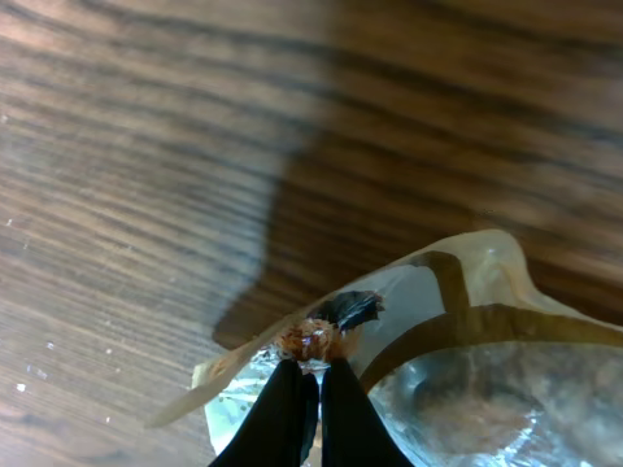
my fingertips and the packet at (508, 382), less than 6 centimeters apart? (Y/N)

Y.

